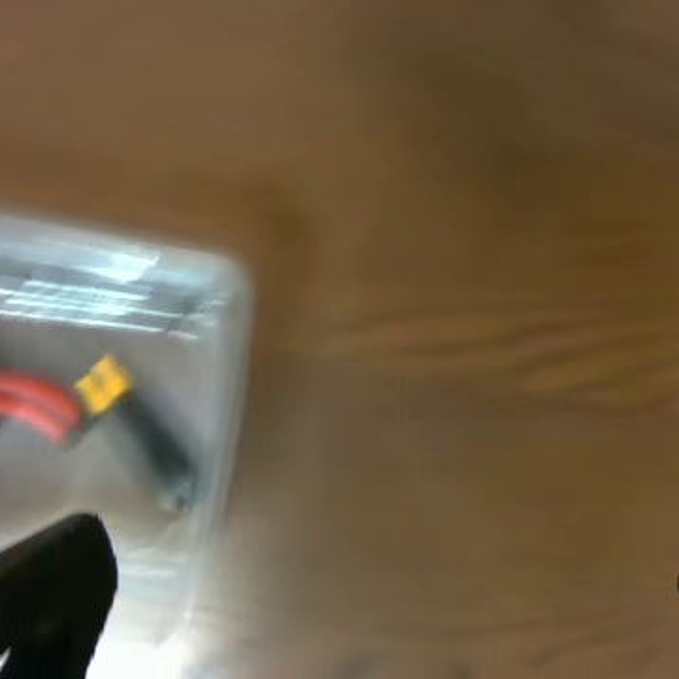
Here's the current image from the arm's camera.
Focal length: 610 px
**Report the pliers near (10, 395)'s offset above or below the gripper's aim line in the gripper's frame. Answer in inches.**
4.4 down

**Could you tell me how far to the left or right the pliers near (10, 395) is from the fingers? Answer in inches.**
8.9 to the left

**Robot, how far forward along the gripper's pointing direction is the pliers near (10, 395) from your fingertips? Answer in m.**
0.242

